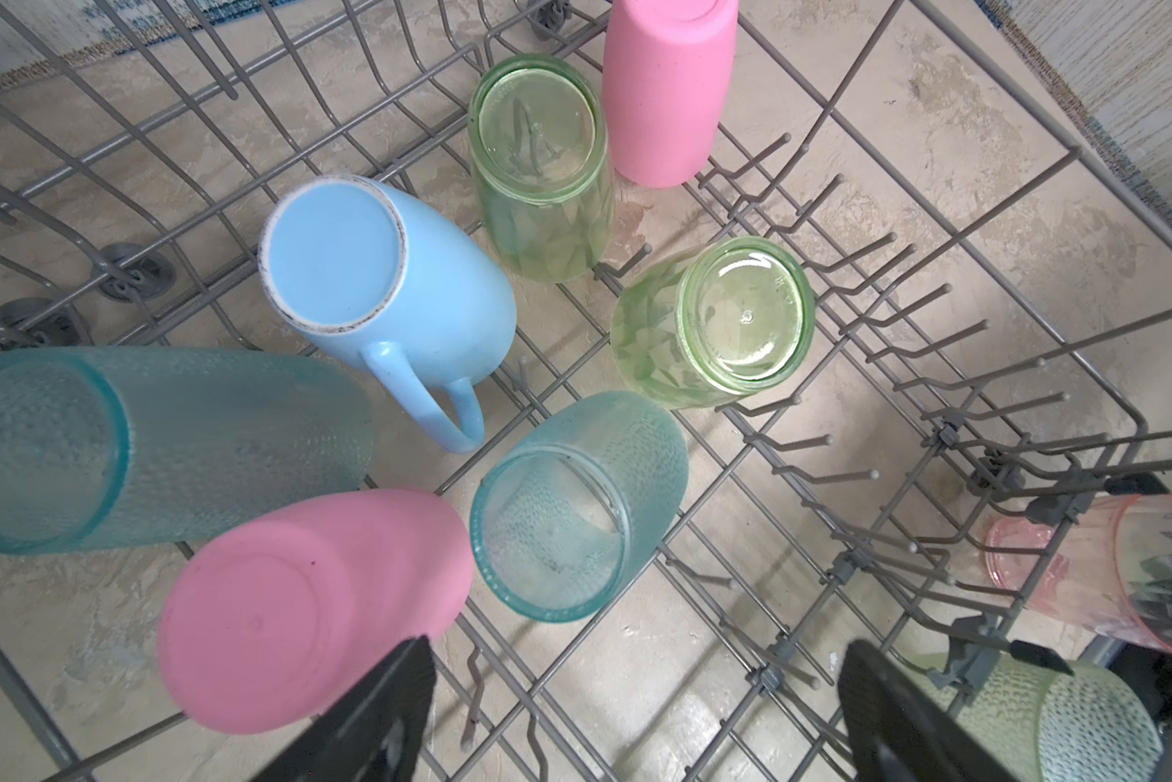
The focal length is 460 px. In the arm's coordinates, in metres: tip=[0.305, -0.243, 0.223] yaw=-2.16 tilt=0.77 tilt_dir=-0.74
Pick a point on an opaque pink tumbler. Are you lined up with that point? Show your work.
Opaque pink tumbler: pixel (667, 39)
Spot straight below the gripper: (582, 591)
Error right in the picture ~ 0.028 m
Error up in the picture ~ 0.240 m
Picture right, in the arm's axes = (cos(yaw), sin(yaw)) = (cos(-2.16), sin(-2.16)) = (-0.556, -0.831)
Picture up, in the arm's axes = (-sin(yaw), cos(yaw)) = (0.831, -0.556)
Move = error right * picture right + error up * picture up = 0.028 * (-0.556, -0.831) + 0.240 * (0.831, -0.556) = (0.184, -0.157) m
Target = tip + move = (0.305, -0.243) + (0.184, -0.157) = (0.489, -0.400) m
Distance to move = sqrt(0.184**2 + (-0.157)**2) = 0.242 m
Lined up (within 0.02 m)? 0.242 >= 0.02, so no
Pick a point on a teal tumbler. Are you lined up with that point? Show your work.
Teal tumbler: pixel (155, 445)
Spot straight below the gripper: (582, 591)
Error right in the picture ~ -0.142 m
Error up in the picture ~ 0.053 m
Picture right, in the arm's axes = (cos(yaw), sin(yaw)) = (cos(-2.16), sin(-2.16)) = (-0.556, -0.831)
Picture up, in the arm's axes = (-sin(yaw), cos(yaw)) = (0.831, -0.556)
Move = error right * picture right + error up * picture up = -0.142 * (-0.556, -0.831) + 0.053 * (0.831, -0.556) = (0.123, 0.089) m
Target = tip + move = (0.305, -0.243) + (0.123, 0.089) = (0.428, -0.154) m
Distance to move = sqrt(0.123**2 + 0.089**2) = 0.152 m
Lined up (within 0.02 m)? 0.152 >= 0.02, so no
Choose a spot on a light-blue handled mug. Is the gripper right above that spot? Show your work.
Light-blue handled mug: pixel (377, 275)
Spot straight below the gripper: (582, 591)
Error right in the picture ~ -0.086 m
Error up in the picture ~ 0.116 m
Picture right, in the arm's axes = (cos(yaw), sin(yaw)) = (cos(-2.16), sin(-2.16)) = (-0.556, -0.831)
Picture up, in the arm's axes = (-sin(yaw), cos(yaw)) = (0.831, -0.556)
Move = error right * picture right + error up * picture up = -0.086 * (-0.556, -0.831) + 0.116 * (0.831, -0.556) = (0.144, 0.007) m
Target = tip + move = (0.305, -0.243) + (0.144, 0.007) = (0.449, -0.236) m
Distance to move = sqrt(0.144**2 + 0.007**2) = 0.144 m
Lined up (within 0.02 m)? 0.144 >= 0.02, so no
